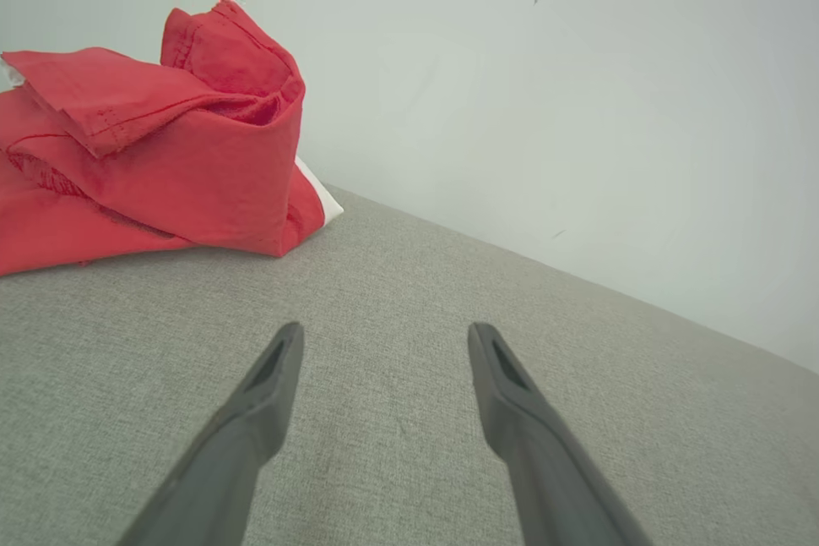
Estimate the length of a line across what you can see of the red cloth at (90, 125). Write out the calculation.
True span ~ 12.2 cm
Edges: (85, 49), (100, 257)
Span in pixels = sqrt((100 - 85)**2 + (257 - 49)**2) = 209 px
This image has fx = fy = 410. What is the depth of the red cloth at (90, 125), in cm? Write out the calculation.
Distance from the camera = focal length * true span / span in pixels = 410 * 12.2 / 209 = 23.9 cm
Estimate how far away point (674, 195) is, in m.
0.561
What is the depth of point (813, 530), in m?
0.265
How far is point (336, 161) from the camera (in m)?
0.555
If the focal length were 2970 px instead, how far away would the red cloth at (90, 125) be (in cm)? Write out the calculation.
Distance from the camera = focal length * true span / span in pixels = 2970 * 12.2 / 209 = 173.4 cm
